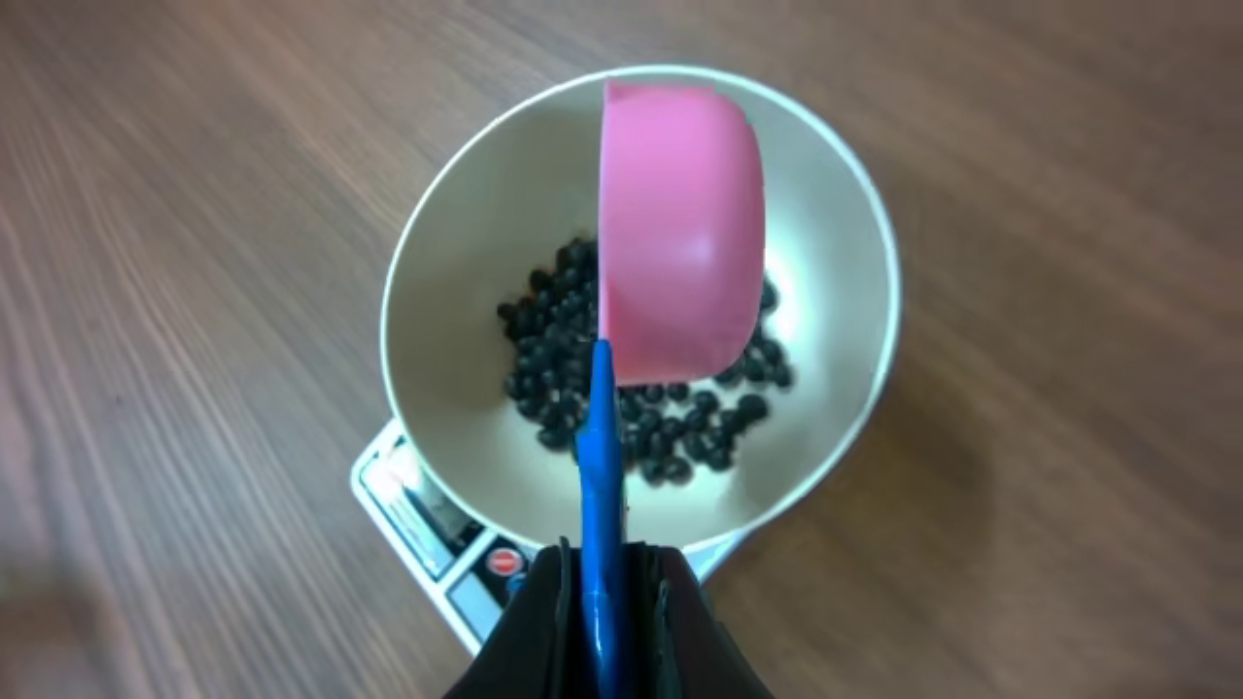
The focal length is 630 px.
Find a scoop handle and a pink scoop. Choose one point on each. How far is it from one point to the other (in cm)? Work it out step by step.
Scoop handle: at (597, 447), depth: about 8.8 cm
Pink scoop: at (680, 148), depth: about 12.7 cm
Offset across the image: about 5.7 cm
Depth offset = 12.7 - 8.8 = 3.9 cm
Straight-line distance = sqrt(offset across the image^2 + depth offset^2) = sqrt(5.7^2 + 3.9^2) = 6.9 cm
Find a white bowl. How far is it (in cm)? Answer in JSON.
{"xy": [507, 204], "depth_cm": 25.4}
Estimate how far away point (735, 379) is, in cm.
24.6
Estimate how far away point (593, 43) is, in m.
0.362
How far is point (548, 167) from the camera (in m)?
0.252
